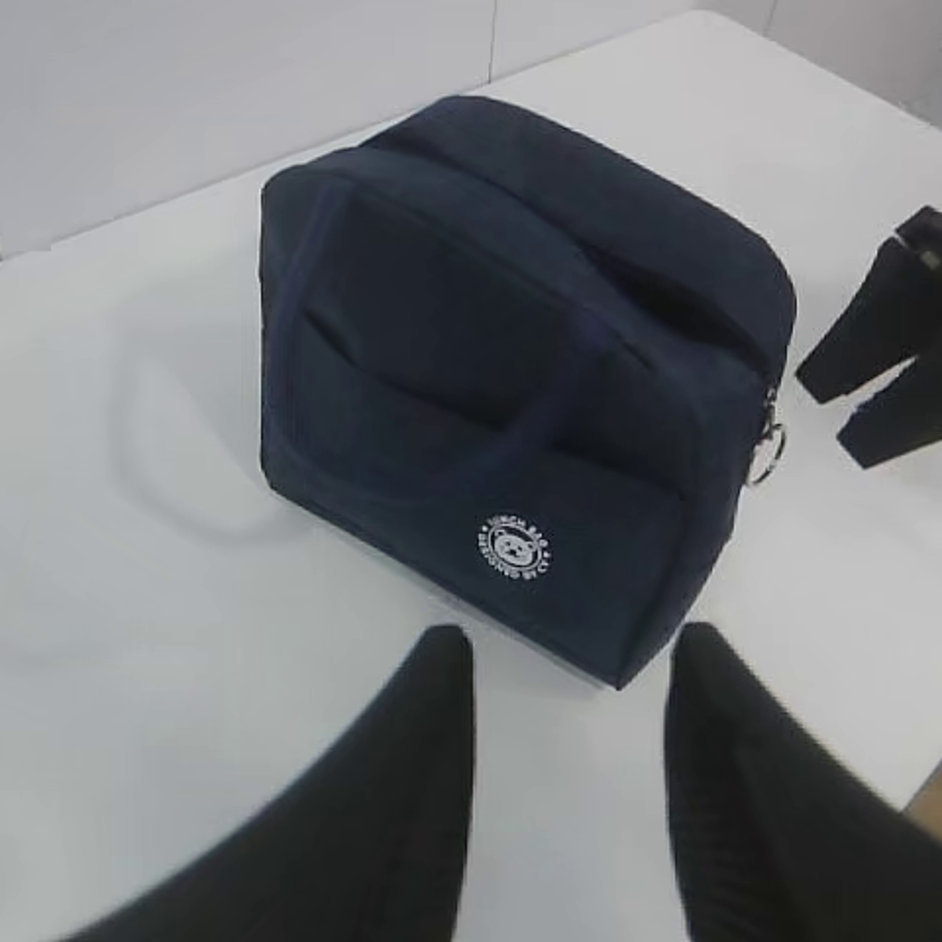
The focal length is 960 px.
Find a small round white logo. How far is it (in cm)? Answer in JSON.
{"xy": [511, 544], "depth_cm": 39.3}
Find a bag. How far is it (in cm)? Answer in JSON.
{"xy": [524, 344], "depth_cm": 32.9}
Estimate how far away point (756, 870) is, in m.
0.074
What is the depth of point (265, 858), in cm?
7.1
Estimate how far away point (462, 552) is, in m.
0.416
